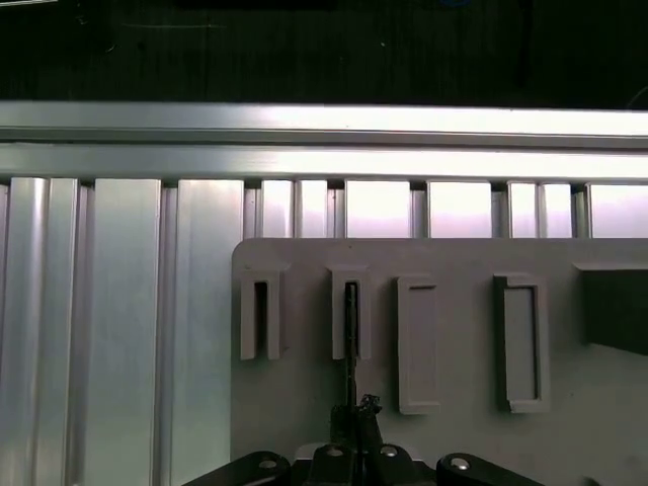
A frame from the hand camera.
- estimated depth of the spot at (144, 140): 7.5 in
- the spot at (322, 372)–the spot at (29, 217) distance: 6.0 in
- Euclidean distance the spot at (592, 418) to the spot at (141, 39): 46.5 in
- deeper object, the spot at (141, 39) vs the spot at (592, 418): the spot at (141, 39)
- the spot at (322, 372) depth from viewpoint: 7.1 in
